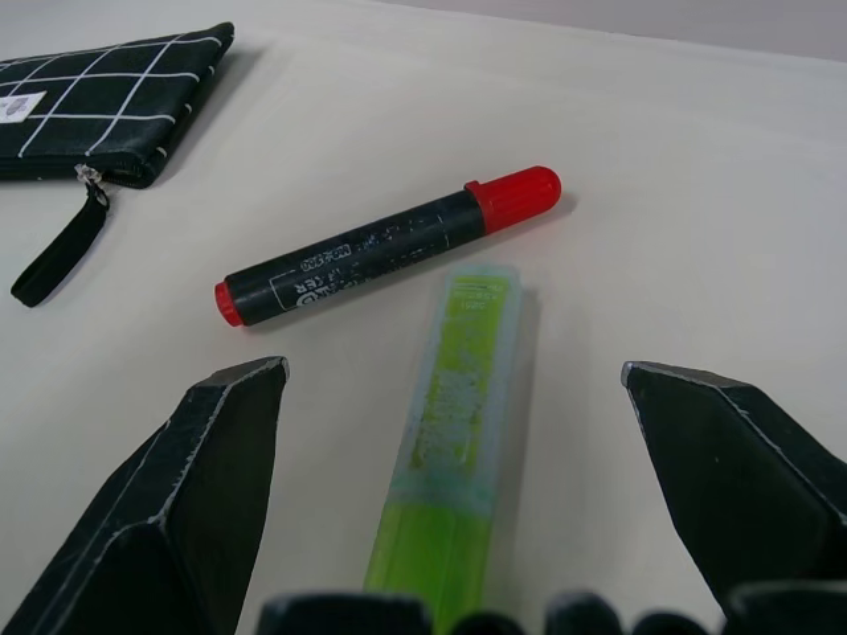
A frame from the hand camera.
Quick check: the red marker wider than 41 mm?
No.
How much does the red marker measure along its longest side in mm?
126 mm.
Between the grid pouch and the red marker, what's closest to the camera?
The red marker.
